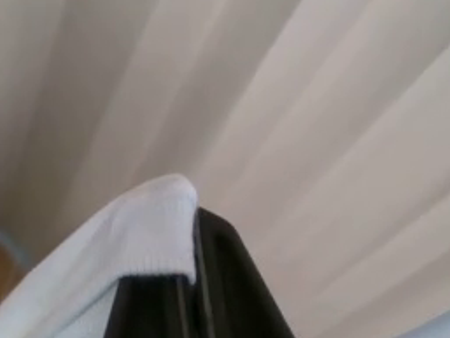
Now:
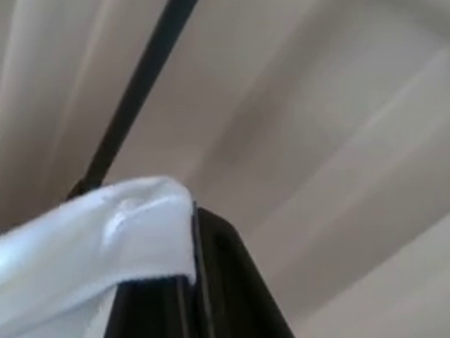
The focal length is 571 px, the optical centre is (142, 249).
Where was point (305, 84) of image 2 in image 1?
out of view
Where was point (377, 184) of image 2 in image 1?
out of view
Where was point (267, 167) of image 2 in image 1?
out of view
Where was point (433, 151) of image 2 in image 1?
out of view
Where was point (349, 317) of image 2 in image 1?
[264, 93]
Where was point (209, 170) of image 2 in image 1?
out of view
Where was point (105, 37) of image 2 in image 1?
out of view
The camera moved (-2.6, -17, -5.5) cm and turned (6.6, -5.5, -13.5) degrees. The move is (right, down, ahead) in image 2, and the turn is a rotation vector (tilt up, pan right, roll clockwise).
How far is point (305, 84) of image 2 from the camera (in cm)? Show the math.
In image 1: out of view, so can't triangulate
Depth by eye ≈ 63.7 cm
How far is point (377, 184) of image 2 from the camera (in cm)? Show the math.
In image 1: out of view, so can't triangulate
Depth by eye ≈ 68.4 cm
